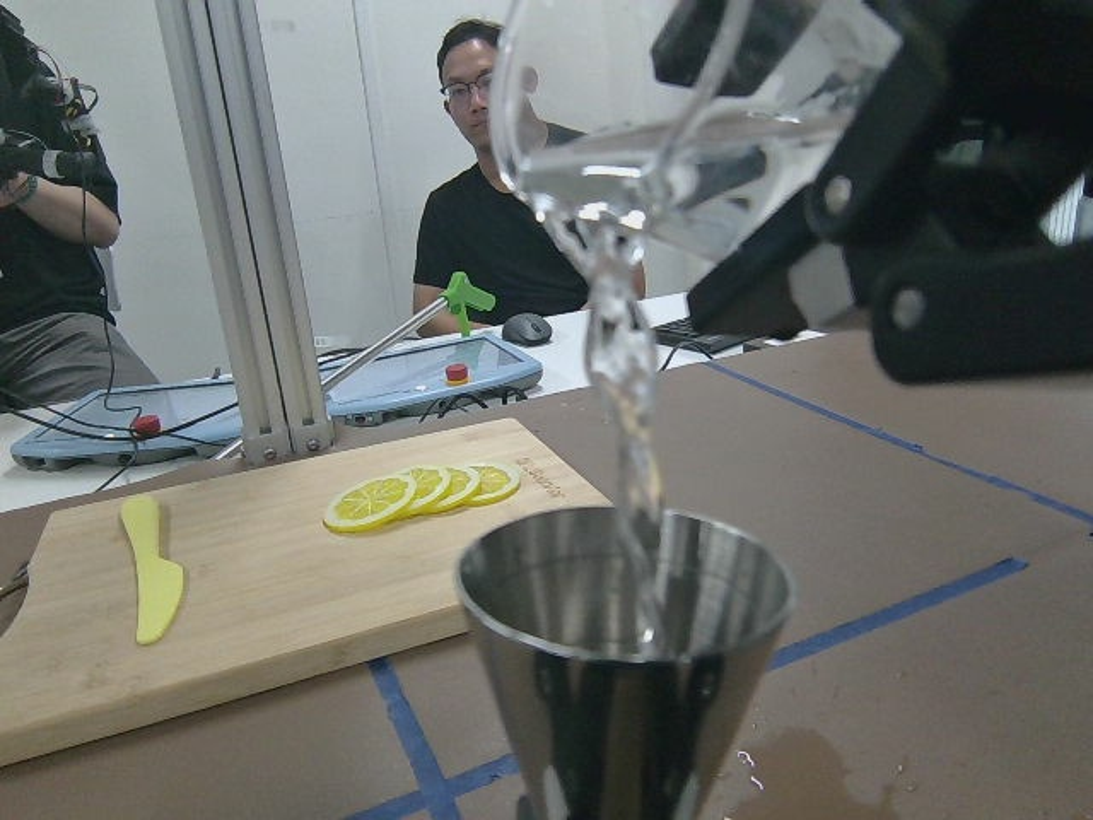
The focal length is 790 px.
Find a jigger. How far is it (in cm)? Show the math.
Pixel: (620, 730)
Endpoints: (484, 663), (765, 663)
Apparent span = 765 - 484 = 281 px
Real span ≈ 3.7 cm
Distance = focal length · real span / apparent span = 790 · 3.7 / 281 = 10.4 cm
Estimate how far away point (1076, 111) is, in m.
0.091
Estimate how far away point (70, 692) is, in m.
0.346
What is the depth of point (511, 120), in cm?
11.4
